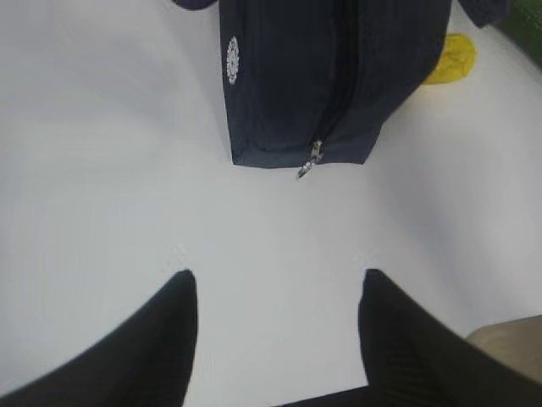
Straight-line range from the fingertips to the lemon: 358 millimeters.
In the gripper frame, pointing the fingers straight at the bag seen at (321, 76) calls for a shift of 29 millimeters to the right and 47 millimeters up.
